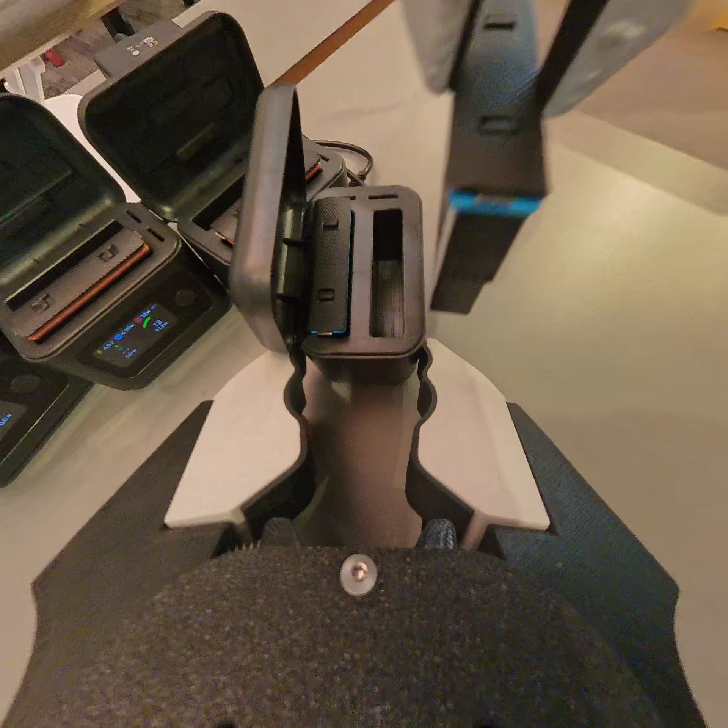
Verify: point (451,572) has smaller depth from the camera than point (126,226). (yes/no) Yes.
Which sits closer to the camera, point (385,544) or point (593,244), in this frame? Point (385,544).
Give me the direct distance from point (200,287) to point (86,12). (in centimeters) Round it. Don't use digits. Twelve centimetres.
